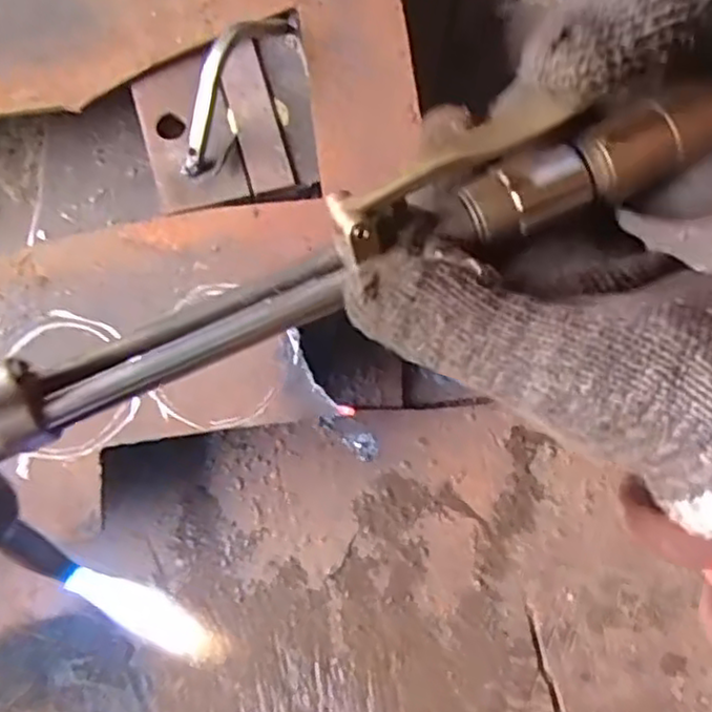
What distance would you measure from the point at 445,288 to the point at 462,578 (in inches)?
13.13

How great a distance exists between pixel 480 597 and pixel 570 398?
0.328 meters

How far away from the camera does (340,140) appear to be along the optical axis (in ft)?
1.590

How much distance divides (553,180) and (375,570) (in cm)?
32.3

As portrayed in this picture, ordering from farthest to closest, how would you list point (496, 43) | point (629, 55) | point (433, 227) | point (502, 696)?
point (496, 43)
point (502, 696)
point (433, 227)
point (629, 55)

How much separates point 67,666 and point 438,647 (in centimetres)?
23.9

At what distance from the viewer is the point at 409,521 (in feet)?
1.622

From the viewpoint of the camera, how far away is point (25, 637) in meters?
0.469

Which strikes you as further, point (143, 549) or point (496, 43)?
point (496, 43)

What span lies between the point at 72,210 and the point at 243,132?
147 mm

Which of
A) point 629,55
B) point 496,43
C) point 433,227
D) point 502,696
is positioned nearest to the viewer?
point 629,55

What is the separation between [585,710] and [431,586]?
123mm

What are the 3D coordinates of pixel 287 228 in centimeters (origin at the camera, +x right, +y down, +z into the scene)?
(-4.5, -8.3, 47.5)

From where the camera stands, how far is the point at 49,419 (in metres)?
0.217

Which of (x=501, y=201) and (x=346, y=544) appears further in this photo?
(x=346, y=544)

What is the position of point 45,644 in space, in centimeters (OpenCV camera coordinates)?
(-20.0, 18.6, 46.9)

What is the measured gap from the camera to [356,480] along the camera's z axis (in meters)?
0.500

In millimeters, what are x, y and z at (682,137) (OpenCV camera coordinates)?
(111, -74, 247)

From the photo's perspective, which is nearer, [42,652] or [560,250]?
[560,250]

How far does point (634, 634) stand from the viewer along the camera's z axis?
0.467 m

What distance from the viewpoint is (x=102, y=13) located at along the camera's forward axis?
1.666 ft

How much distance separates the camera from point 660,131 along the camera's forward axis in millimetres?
245

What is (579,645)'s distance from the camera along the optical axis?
47.1 cm
